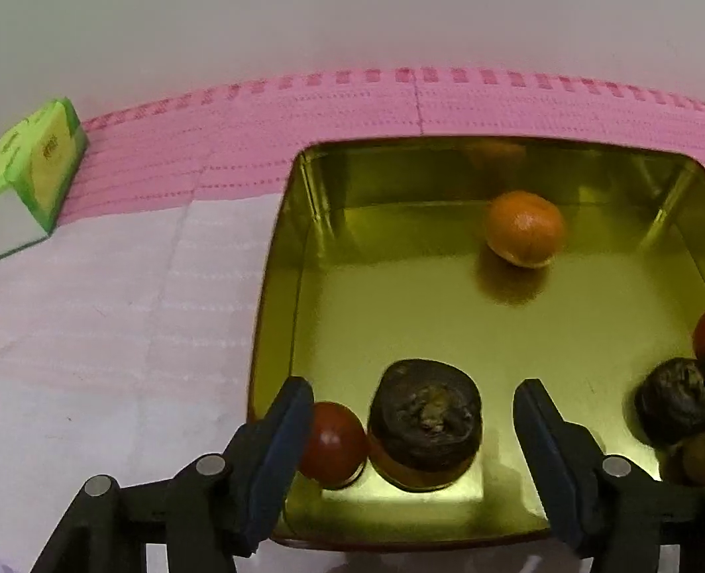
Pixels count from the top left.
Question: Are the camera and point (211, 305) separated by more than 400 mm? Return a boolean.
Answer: false

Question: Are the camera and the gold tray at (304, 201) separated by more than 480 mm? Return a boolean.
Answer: false

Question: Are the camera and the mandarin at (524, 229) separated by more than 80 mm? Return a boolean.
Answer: true

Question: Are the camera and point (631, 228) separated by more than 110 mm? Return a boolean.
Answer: true

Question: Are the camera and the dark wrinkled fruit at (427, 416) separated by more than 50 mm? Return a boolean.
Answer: true

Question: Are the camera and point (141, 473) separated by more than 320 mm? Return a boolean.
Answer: false

